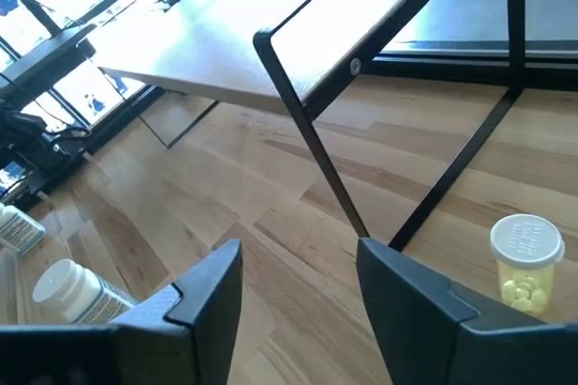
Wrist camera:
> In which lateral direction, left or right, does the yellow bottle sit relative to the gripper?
right
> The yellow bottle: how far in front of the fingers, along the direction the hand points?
1.8 in
